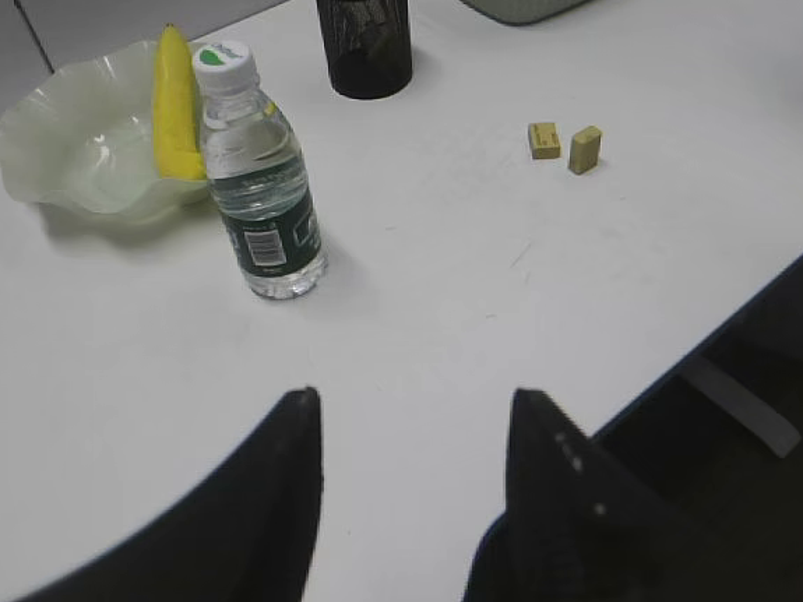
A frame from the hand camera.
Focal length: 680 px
jaw tip to the bottle distance - 29.0 cm.
